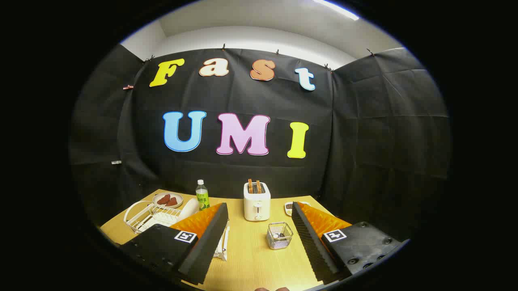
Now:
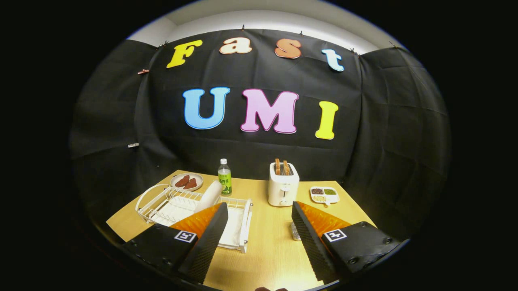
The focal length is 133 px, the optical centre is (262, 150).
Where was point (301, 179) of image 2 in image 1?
[273, 196]
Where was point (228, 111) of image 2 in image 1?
[204, 134]
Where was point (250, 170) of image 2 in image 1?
[225, 190]
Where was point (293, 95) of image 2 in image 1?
[265, 118]
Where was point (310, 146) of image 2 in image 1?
[283, 165]
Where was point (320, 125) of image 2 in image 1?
[291, 145]
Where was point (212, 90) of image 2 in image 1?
[189, 114]
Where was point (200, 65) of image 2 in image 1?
[181, 86]
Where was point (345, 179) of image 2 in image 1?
[320, 193]
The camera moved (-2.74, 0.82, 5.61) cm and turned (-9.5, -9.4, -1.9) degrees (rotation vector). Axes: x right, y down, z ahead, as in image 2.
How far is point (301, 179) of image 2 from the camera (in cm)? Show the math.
Same point in image 1: (273, 196)
Lens distortion: too large to triangulate
Depth by eye ~ 88.8 cm
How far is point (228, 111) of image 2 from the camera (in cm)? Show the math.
Same point in image 1: (204, 134)
Lens distortion: too large to triangulate
Depth by eye ~ 72.0 cm
